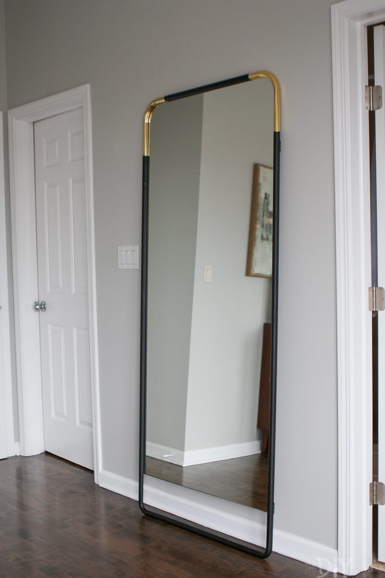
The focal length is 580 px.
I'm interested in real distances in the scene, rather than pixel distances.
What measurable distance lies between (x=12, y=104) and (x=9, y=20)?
0.54m

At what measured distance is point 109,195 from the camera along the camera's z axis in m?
3.11

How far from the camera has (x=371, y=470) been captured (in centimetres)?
221

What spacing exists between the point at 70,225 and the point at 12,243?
0.49 meters

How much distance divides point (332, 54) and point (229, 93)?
0.48m

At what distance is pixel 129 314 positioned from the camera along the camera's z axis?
302cm

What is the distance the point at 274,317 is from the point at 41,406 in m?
2.14

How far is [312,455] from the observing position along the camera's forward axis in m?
2.28

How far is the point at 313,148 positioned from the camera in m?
2.25

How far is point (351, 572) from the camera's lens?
216cm

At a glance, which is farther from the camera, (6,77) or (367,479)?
(6,77)

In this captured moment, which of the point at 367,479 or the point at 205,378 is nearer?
the point at 367,479

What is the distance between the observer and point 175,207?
8.91 feet

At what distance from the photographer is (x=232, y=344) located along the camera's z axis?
8.17 feet

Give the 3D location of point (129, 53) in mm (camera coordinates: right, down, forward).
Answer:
(-321, -1206, 2967)

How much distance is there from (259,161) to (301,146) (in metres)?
0.18

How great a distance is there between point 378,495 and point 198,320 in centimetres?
102

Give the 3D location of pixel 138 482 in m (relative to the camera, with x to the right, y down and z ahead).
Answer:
(-0.27, 0.98, 2.94)

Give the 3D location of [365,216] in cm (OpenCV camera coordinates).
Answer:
(65, -27, 217)

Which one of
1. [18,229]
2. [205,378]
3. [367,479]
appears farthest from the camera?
[18,229]

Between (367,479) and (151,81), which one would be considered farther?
(151,81)

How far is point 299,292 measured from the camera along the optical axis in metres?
2.31

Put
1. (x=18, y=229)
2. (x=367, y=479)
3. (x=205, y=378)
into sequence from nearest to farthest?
1. (x=367, y=479)
2. (x=205, y=378)
3. (x=18, y=229)
